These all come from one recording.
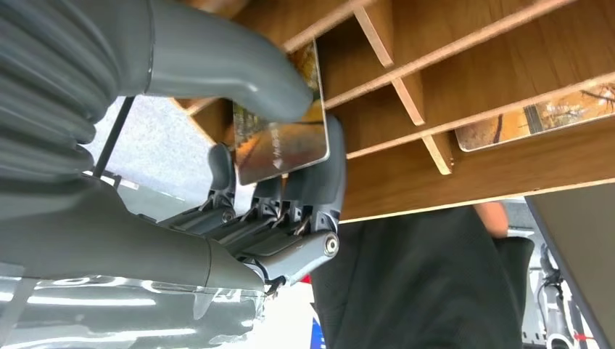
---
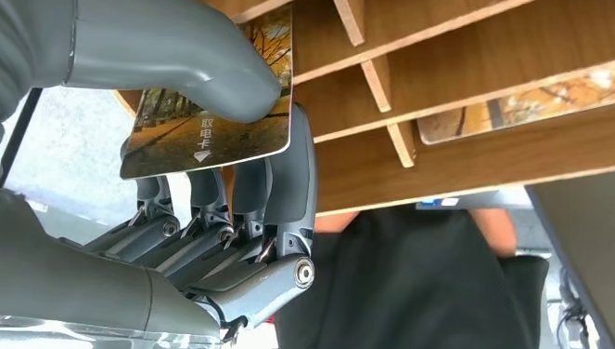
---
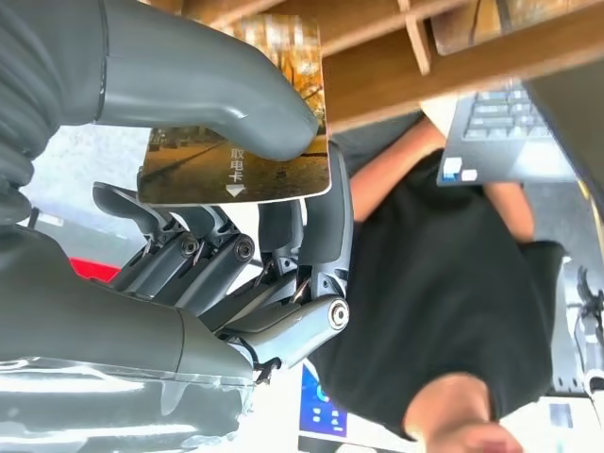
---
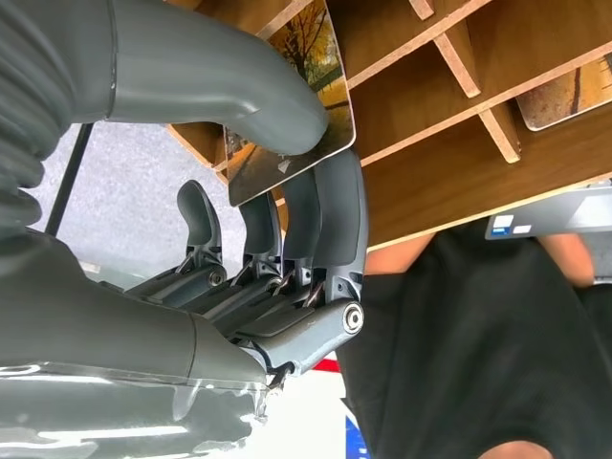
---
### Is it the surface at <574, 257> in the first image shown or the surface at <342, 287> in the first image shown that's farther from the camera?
The surface at <342, 287> in the first image shown

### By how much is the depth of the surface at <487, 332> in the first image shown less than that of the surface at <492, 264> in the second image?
10.3 centimetres

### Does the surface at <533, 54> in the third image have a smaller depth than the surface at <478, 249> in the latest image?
Yes

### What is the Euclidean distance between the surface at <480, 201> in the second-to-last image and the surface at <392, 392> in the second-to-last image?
Approx. 34.5 centimetres

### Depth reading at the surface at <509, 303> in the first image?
Approx. 59.2 centimetres

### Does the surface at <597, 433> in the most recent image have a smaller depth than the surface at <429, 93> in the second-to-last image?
No

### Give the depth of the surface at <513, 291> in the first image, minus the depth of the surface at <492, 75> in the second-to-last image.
45.8 centimetres

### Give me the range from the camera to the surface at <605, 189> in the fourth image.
Approx. 34.2 centimetres

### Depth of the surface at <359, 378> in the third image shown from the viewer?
Approx. 63.5 centimetres

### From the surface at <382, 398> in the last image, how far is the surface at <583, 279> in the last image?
Approx. 37.4 centimetres

